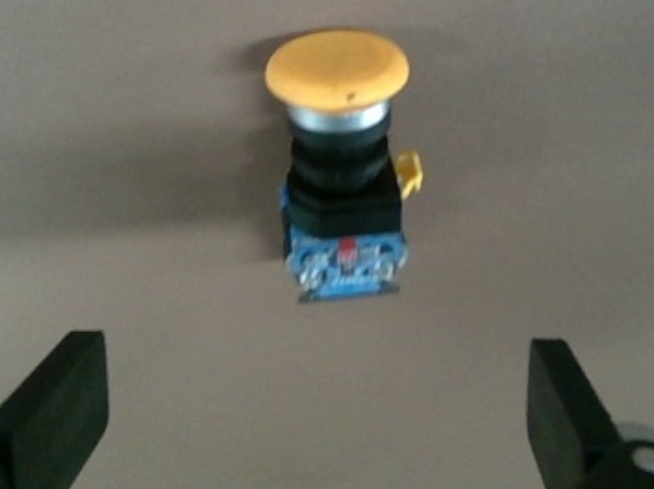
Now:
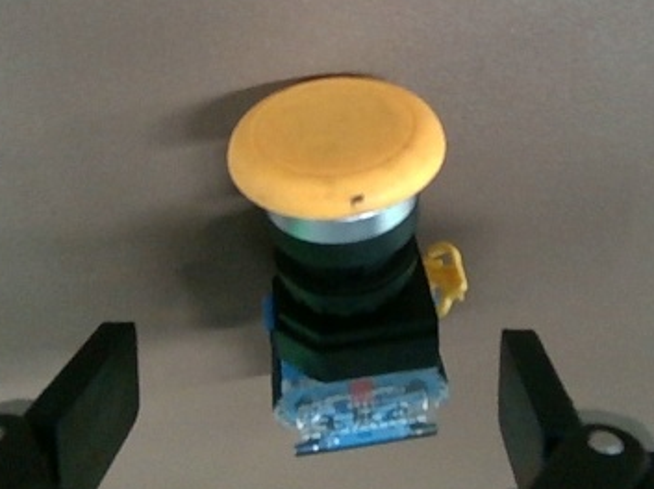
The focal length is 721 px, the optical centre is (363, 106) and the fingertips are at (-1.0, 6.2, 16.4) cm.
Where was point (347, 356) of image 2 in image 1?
[338, 219]
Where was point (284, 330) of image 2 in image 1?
[295, 202]
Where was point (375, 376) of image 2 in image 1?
[357, 237]
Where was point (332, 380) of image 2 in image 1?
[327, 238]
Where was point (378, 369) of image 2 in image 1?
[360, 231]
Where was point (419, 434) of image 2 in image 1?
[386, 291]
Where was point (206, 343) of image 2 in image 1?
[234, 228]
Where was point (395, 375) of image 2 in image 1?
[371, 236]
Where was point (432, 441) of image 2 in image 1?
[396, 298]
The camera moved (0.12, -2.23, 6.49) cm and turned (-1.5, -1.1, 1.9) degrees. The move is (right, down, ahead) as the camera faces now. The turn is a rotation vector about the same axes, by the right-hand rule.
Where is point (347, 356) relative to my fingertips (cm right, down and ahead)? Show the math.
Same point in image 1: (338, 219)
Lens distortion: small
With the camera's turn undone = (338, 219) rotated by (1.5, 1.1, -1.9) degrees = (355, 200)
Shift in y = 200 − 356 = -156 px
Pixels from centre = 200 − 106 = 94 px
Depth = (focal length × move down − pixels from centre × move ahead) ÷ shift = (721 × (-2.23) − 94 × 6.49) ÷ (-156) = (-1607.83 − 610.06) ÷ (-156) = -2217.89 ÷ (-156) = 14.2 cm
Right of the camera = (x − centre x) × depth ÷ focal length = (347 − 363) × 14.2 ÷ 721 = -0.3 cm
Down from the camera = (y − centre y) × depth ÷ focal length = (356 − 106) × 14.2 ÷ 721 = 4.9 cm
Offset = (right, down, depth) − fingertips = (-0.3, 4.9, 14.2) − (-1.0, 6.2, 16.4) = (0.7, -1.3, -2.2) cm
Between the fingers? maybe
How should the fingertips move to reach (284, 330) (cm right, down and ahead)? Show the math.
Same point in image 1: (295, 202)
Lens distortion: small
With the camera's turn undone = (295, 202) rotated by (1.5, 1.1, -1.9) degrees = (312, 185)
Shift in y = 185 − 330 = -145 px
Pixels from centre = 185 − 106 = 79 px
Depth = (focal length × move down − pixels from centre × move ahead) ÷ shift = (721 × (-2.23) − 79 × 6.49) ÷ (-145) = (-1607.83 − 512.71) ÷ (-145) = -2120.54 ÷ (-145) = 14.6 cm
Right of the camera = (x − centre x) × depth ÷ focal length = (284 − 363) × 14.6 ÷ 721 = -1.6 cm
Down from the camera = (y − centre y) × depth ÷ focal length = (330 − 106) × 14.6 ÷ 721 = 4.5 cm
Offset = (right, down, depth) − fingertips = (-1.6, 4.5, 14.6) − (-1.0, 6.2, 16.4) = (-0.6, -1.7, -1.8) cm
Between the fingers? no
